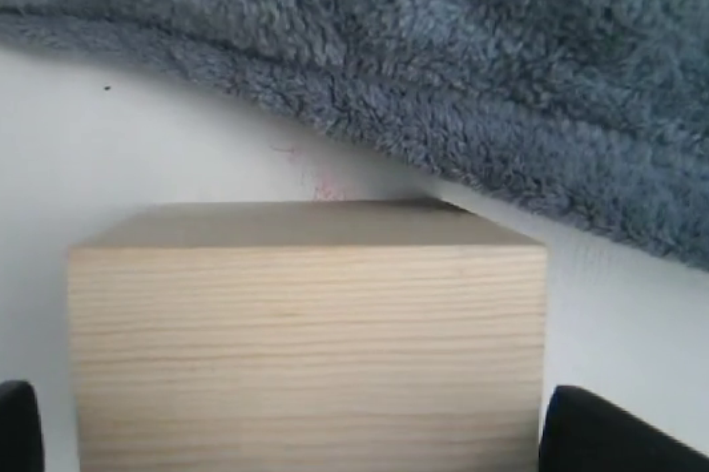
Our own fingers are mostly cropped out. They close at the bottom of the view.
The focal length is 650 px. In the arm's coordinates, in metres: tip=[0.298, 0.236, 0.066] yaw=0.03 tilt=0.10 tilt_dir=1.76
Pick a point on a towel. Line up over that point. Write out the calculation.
Towel: pixel (458, 84)
Going straight down, the gripper lands at: (291, 467)
Error right in the picture ≈ 0.033 m
Error up in the picture ≈ 0.069 m
Picture right, in the arm's axes = (cos(yaw), sin(yaw)) = (cos(0.03), sin(0.03)) = (1.000, 0.030)
Picture up, in the arm's axes = (-sin(yaw), cos(yaw)) = (-0.030, 1.000)
Move = error right · picture right + error up · picture up = 0.033 · (1.000, 0.030) + 0.069 · (-0.030, 1.000) = (0.031, 0.070) m
Target = tip + move = (0.298, 0.236) + (0.031, 0.070) = (0.329, 0.306) m
Distance to move = √(0.031² + 0.070²) = 0.077 m
Already lined up (within 0.02 m)? 0.077 ≥ 0.02, so no
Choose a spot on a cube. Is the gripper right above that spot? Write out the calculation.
Cube: pixel (307, 416)
Going straight down, the gripper lands at: (291, 467)
Error right in the picture ≈ 0.002 m
Error up in the picture ≈ 0.014 m
Picture right, in the arm's axes = (cos(yaw), sin(yaw)) = (cos(0.03), sin(0.03)) = (1.000, 0.030)
Picture up, in the arm's axes = (-sin(yaw), cos(yaw)) = (-0.030, 1.000)
Move = error right · picture right + error up · picture up = 0.002 · (1.000, 0.030) + 0.014 · (-0.030, 1.000) = (0.002, 0.014) m
Target = tip + move = (0.298, 0.236) + (0.002, 0.014) = (0.300, 0.250) m
Distance to move = √(0.002² + 0.014²) = 0.014 m
Lined up (within 0.02 m)? 0.014 < 0.02, so yes
